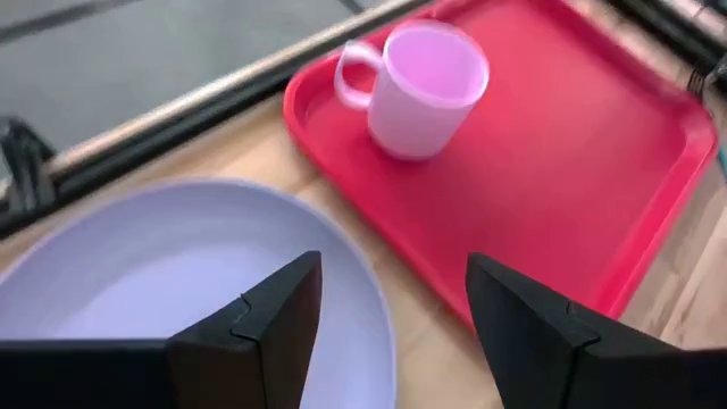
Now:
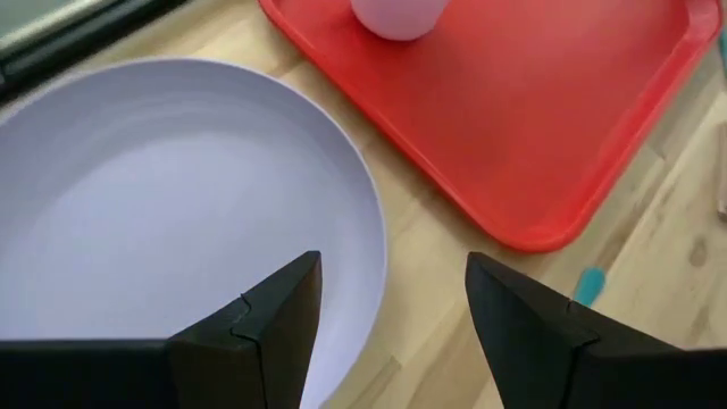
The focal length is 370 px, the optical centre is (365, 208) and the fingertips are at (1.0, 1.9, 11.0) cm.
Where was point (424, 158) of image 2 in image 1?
[430, 268]
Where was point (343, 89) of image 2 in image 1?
[355, 202]
